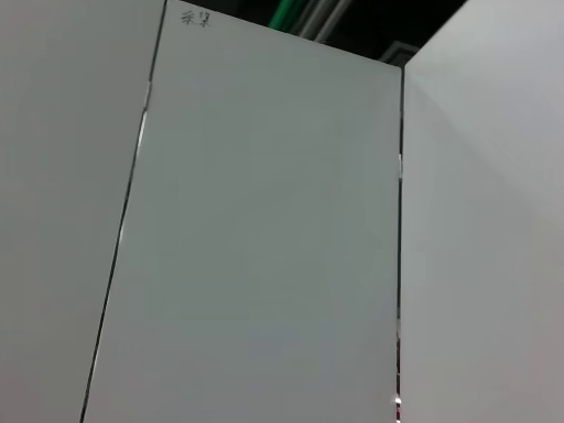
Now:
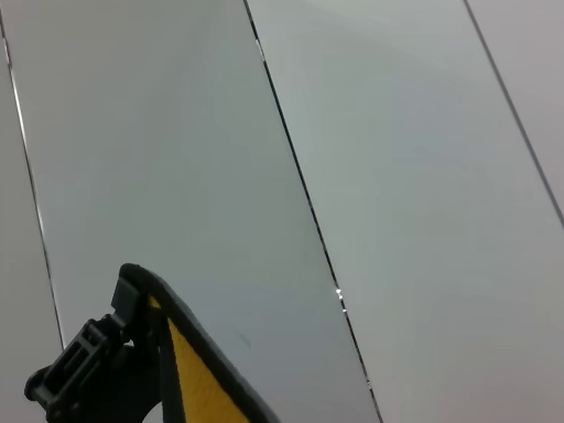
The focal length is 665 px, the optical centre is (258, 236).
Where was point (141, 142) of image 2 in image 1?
[242, 221]
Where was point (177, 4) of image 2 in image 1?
[332, 96]
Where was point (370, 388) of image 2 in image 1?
out of view
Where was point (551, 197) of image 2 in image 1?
out of view
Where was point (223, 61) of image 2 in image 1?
[357, 165]
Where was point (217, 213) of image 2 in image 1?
[293, 321]
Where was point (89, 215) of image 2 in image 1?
[161, 278]
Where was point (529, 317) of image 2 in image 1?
out of view
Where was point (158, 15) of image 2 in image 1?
[307, 101]
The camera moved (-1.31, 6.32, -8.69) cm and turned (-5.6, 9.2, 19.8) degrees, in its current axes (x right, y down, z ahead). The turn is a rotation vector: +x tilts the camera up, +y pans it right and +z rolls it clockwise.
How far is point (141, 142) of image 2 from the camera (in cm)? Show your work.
Same point in image 1: (242, 221)
Lens distortion: small
Without the rotation = (242, 221) rotated by (5.6, -9.2, -19.8) degrees = (120, 181)
Disparity in y = 181 - 142 = 39 px
Pixels from centre = 181 - 236 = -55 px
Depth = (focal length * move down - pixels from centre * move ahead) / disparity = (665 * 6.32 - (-55) * (-8.69)) / 39 = (4202.8 - 477.95) / 39 = 3724.85 / 39 = 95.5 cm
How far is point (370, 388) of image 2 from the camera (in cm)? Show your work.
Same point in image 1: out of view, so can't triangulate
Estimated depth ≈ 96.0 cm
